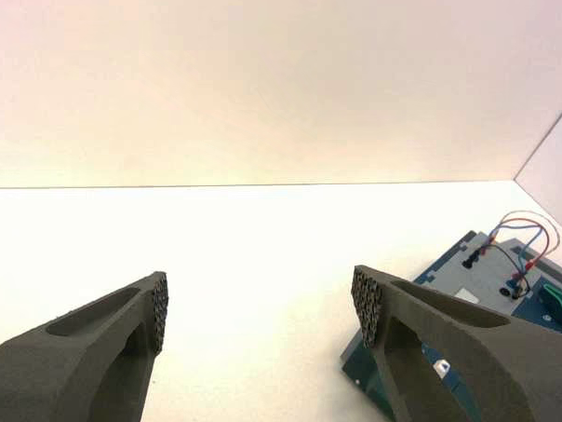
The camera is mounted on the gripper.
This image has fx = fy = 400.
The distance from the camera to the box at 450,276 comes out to 57.8 centimeters.
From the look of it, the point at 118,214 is 62.5 centimeters from the camera.
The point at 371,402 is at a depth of 50.0 centimeters.
